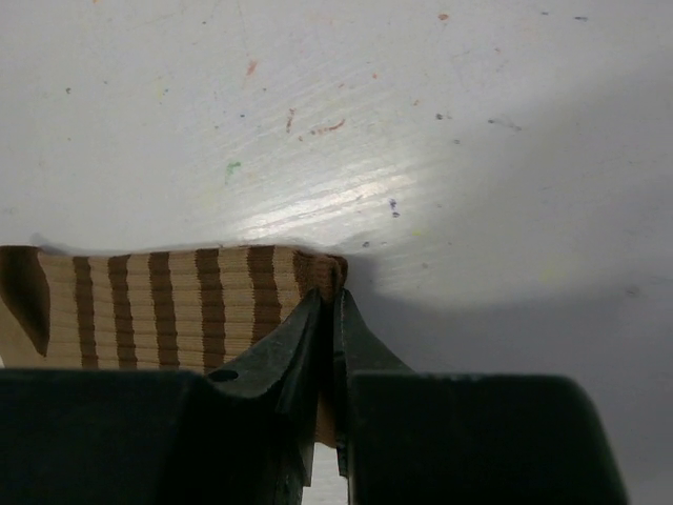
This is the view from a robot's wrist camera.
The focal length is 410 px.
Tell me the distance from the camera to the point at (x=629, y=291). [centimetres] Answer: The camera is 12 centimetres from the point at (x=629, y=291).
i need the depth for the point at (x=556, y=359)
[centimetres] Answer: The point at (x=556, y=359) sits about 13 centimetres away.
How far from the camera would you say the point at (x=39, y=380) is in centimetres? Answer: Around 3 centimetres.
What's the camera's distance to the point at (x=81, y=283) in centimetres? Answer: The point at (x=81, y=283) sits about 19 centimetres away.
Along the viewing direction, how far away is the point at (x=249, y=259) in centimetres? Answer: The point at (x=249, y=259) sits about 16 centimetres away.
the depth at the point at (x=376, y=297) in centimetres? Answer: Roughly 15 centimetres from the viewpoint.
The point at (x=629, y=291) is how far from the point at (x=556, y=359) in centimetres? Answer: Roughly 3 centimetres.
